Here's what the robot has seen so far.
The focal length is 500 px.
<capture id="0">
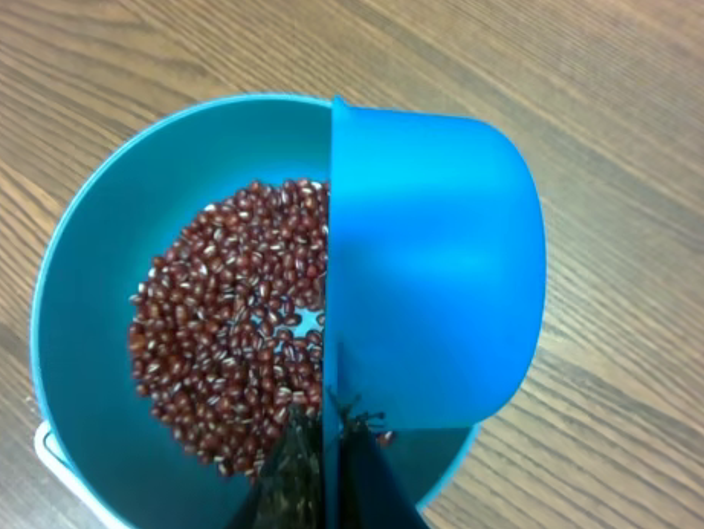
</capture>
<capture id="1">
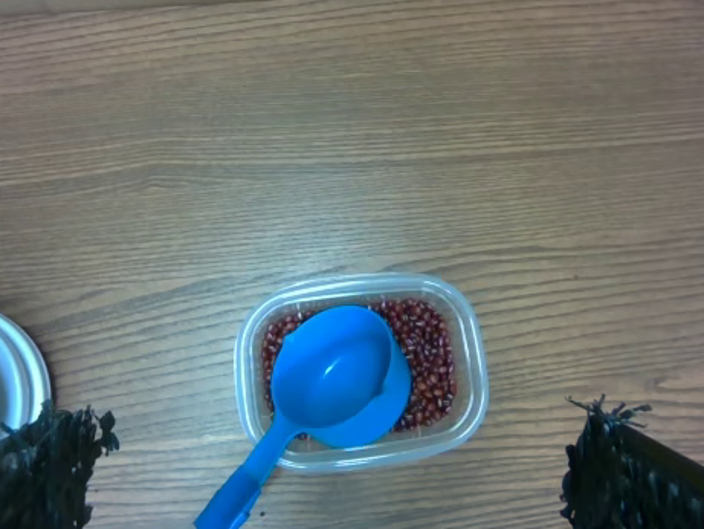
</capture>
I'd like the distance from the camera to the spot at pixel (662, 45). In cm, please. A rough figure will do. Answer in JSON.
{"result_cm": 47}
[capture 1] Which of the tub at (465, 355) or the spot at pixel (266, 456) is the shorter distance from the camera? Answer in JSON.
{"result": "spot at pixel (266, 456)"}
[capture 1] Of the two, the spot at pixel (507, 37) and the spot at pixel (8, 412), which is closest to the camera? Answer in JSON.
{"result": "spot at pixel (8, 412)"}
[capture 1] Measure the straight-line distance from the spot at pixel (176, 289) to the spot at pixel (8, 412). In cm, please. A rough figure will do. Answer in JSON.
{"result_cm": 14}
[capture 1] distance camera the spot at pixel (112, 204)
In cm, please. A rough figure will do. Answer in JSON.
{"result_cm": 40}
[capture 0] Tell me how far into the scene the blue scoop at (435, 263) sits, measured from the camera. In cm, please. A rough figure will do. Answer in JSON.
{"result_cm": 10}
